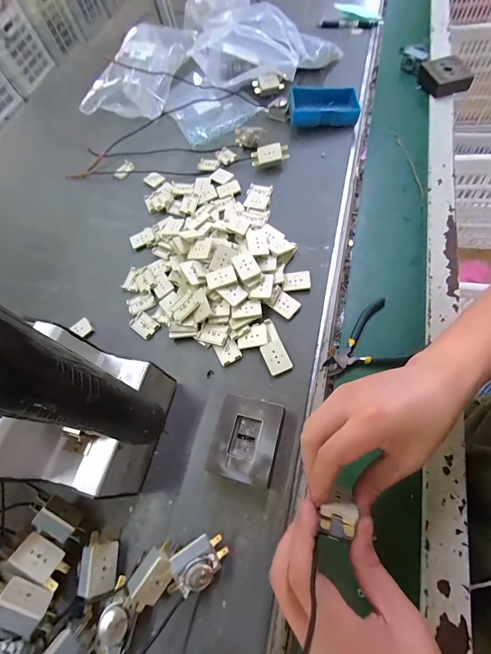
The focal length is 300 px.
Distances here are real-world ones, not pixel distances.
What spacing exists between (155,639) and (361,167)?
2.246ft

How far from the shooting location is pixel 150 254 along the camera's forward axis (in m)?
0.47

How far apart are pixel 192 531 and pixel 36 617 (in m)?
0.13

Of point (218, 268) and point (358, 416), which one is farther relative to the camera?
point (218, 268)

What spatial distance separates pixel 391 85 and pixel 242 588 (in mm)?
858

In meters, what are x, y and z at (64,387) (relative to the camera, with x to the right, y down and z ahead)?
(-0.086, 0.029, 0.145)

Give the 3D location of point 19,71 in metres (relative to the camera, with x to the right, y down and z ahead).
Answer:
(-1.173, -1.327, 1.580)

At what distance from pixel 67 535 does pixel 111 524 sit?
41 mm

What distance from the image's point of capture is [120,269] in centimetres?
47.1

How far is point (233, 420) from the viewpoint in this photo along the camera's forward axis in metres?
0.32

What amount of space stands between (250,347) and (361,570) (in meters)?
0.23

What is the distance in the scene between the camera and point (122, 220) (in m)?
0.51

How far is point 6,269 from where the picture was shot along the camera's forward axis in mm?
515

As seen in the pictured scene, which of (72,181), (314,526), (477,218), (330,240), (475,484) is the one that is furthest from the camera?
(477,218)

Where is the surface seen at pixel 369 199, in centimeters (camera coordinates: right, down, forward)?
(20.4, -20.9, 49.9)

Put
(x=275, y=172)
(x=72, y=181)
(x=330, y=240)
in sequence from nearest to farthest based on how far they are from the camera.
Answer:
1. (x=330, y=240)
2. (x=275, y=172)
3. (x=72, y=181)

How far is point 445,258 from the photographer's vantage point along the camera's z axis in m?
0.42

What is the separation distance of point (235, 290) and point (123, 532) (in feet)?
0.96

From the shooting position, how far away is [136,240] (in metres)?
0.48

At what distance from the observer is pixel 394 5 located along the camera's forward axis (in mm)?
720

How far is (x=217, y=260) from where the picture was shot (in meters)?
0.40

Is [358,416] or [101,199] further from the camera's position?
[101,199]

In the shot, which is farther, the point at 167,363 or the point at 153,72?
the point at 153,72
